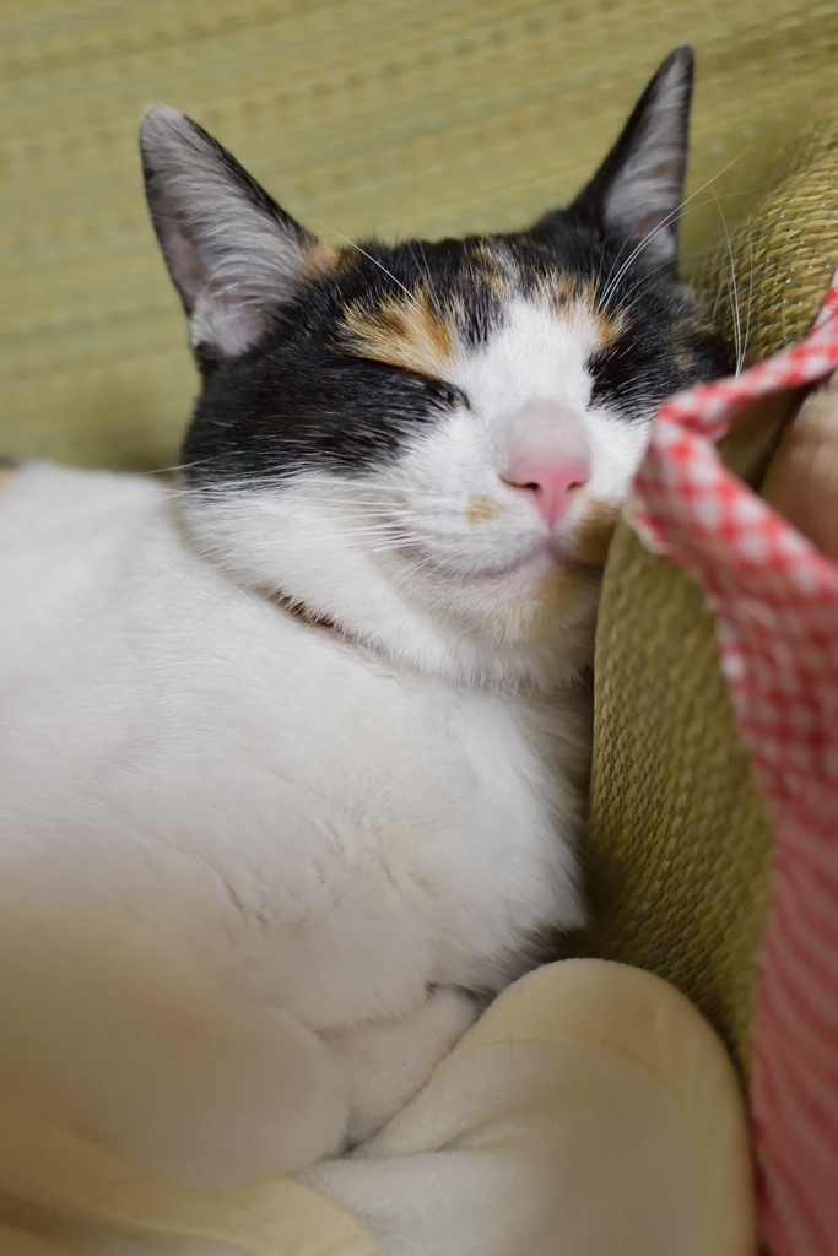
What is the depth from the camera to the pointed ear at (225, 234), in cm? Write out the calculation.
Opposite edges: (144, 112), (317, 276)
Real size across the view ≈ 5.3 cm
Size in the image = √((317 - 144)² + (276 - 112)²) = 238 px
Focal length ≈ 1810 px
Distance = focal length × real size / size in the image = 1810 × 5.3 / 238 = 40.3 cm
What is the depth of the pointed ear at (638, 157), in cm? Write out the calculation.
Opposite edges: (691, 49), (577, 223)
Real size across the view ≈ 4.8 cm
Size in the image = √((691 - 577)² + (223 - 49)²) = 208 px
Distance = focal length × real size / size in the image = 1810 × 4.8 / 208 = 41.8 cm
